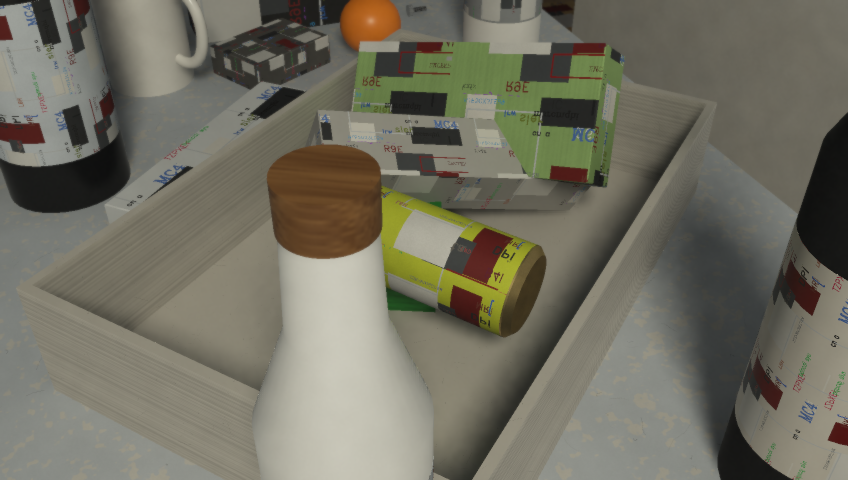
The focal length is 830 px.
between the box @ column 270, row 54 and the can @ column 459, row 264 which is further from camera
box

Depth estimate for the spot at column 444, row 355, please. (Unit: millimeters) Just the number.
486

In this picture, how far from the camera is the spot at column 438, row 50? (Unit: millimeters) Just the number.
583

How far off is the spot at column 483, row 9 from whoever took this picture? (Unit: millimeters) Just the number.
783

